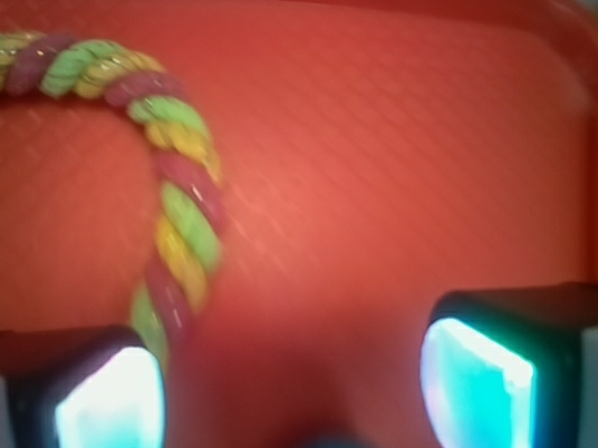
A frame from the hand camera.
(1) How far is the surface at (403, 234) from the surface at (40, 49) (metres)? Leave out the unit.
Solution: 0.126
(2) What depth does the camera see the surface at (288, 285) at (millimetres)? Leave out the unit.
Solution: 117
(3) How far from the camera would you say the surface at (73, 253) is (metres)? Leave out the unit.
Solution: 0.103
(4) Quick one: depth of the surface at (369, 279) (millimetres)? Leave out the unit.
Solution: 124
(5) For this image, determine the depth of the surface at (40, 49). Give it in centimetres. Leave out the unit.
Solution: 9.8
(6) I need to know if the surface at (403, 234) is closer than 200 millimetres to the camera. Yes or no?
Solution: yes
